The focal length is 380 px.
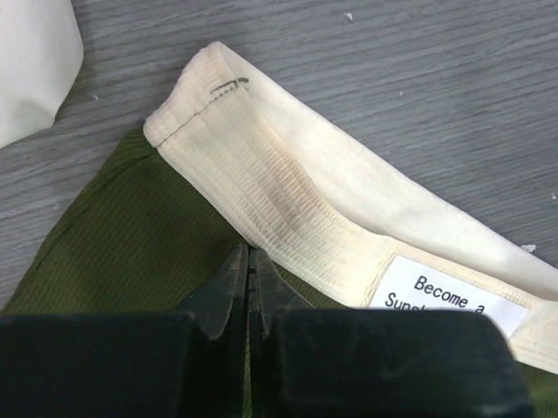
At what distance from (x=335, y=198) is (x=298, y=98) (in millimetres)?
42

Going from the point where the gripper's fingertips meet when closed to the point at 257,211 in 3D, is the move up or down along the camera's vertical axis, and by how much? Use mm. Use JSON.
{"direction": "up", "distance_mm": 18}

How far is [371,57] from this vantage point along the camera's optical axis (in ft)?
0.476

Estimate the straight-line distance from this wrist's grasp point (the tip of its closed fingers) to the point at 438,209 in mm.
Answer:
83

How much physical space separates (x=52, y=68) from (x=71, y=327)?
0.108 metres

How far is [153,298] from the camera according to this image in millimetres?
144

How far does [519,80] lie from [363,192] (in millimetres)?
79

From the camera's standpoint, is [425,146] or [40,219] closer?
[40,219]

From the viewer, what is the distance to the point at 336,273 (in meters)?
0.156

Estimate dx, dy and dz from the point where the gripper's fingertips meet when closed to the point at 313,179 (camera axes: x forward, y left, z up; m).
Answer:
(0.000, -0.026, 0.030)

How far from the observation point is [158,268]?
141mm

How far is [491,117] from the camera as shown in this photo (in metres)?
0.160

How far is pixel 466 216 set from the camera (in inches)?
6.51

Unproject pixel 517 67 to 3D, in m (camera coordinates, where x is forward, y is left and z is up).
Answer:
(0.158, -0.096, 0.057)

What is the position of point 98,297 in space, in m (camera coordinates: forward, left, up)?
(0.138, 0.069, -0.034)

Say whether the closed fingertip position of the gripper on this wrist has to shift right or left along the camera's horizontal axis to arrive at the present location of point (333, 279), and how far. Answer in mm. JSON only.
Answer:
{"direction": "right", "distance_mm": 35}

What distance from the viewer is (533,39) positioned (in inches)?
6.18

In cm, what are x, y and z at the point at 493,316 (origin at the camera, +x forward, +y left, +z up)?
(17.3, -9.5, -4.8)

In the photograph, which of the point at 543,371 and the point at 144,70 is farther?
the point at 543,371

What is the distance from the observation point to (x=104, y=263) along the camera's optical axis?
0.447ft

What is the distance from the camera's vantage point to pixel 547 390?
0.193m

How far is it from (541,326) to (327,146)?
134 millimetres

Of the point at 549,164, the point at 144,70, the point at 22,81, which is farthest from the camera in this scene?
the point at 549,164

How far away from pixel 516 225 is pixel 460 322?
0.542ft

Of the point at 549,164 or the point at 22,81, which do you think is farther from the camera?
the point at 549,164

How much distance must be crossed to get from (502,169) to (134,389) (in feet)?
0.580

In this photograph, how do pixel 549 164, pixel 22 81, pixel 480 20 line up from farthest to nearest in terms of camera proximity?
pixel 549 164, pixel 480 20, pixel 22 81
